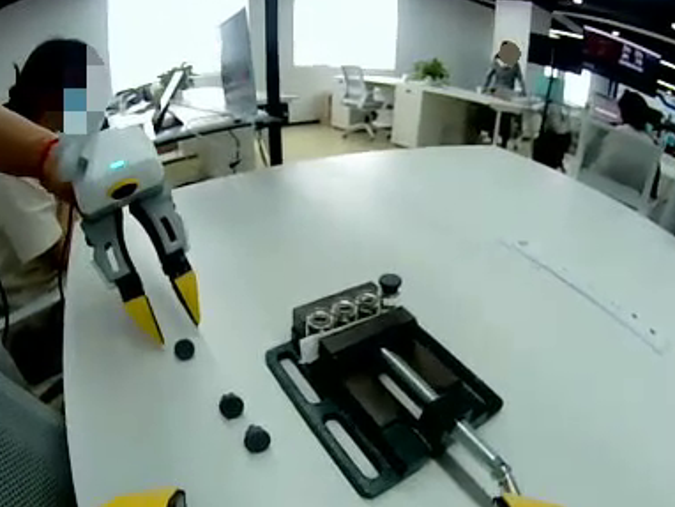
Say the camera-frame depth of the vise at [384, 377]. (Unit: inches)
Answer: around 10.1 in
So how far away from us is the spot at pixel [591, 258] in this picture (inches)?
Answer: around 20.0 in
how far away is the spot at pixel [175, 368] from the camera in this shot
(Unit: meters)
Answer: around 0.289 m
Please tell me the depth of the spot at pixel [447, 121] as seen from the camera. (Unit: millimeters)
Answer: around 3858 mm
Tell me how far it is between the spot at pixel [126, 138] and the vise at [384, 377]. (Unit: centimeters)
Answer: around 26.7 cm
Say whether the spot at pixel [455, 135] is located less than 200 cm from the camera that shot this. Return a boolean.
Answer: false
